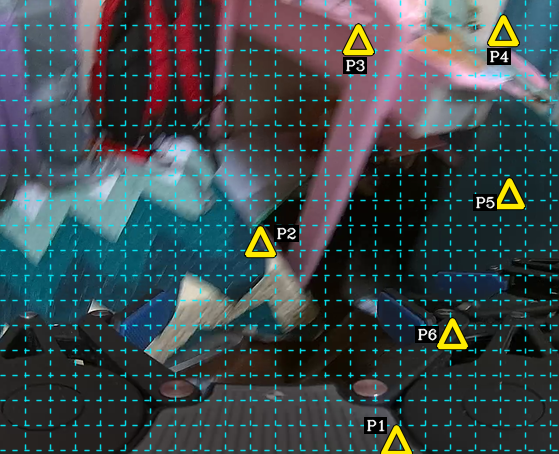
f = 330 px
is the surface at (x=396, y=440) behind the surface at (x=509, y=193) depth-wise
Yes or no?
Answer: no
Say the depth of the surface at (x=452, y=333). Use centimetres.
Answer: Somewhere near 8.0 centimeters.
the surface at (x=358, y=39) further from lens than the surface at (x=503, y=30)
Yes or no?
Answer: no
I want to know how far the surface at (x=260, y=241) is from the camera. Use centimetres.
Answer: 54.7 centimeters from the camera.
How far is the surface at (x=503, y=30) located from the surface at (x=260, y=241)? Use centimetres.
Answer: The distance is about 134.2 centimeters.
